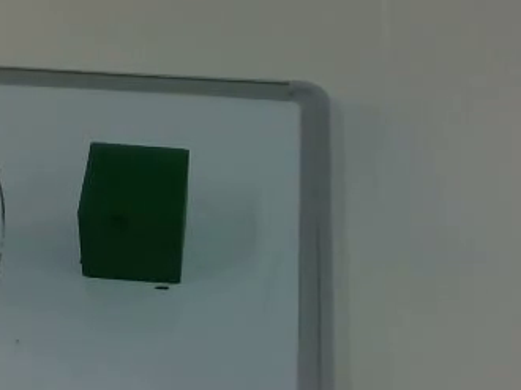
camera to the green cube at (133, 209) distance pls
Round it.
18 in

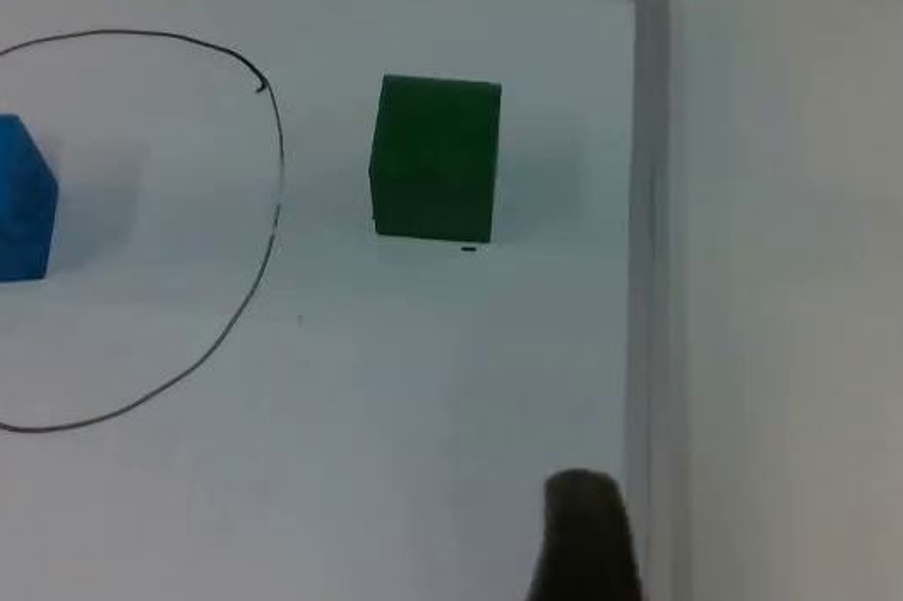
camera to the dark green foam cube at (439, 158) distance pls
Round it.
16 in

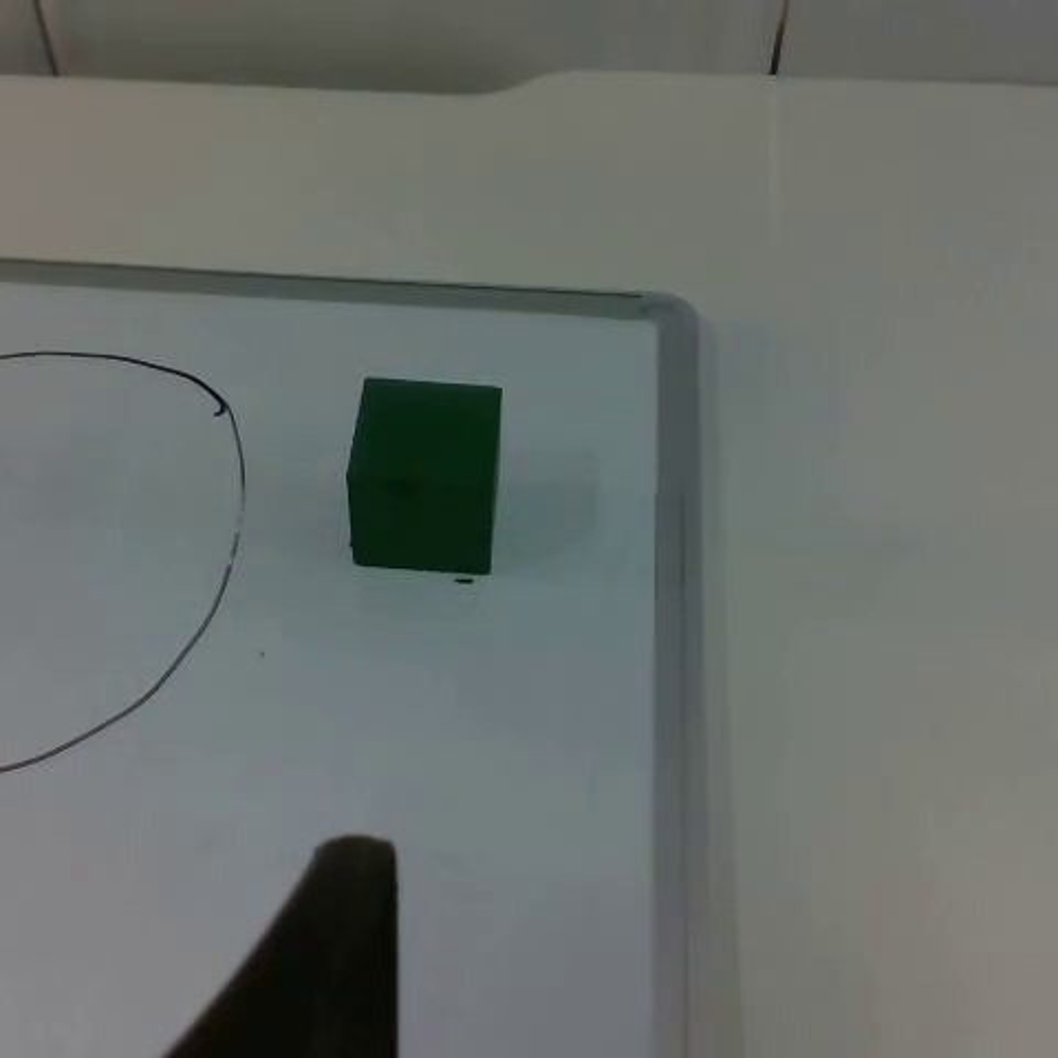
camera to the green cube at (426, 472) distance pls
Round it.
18 in

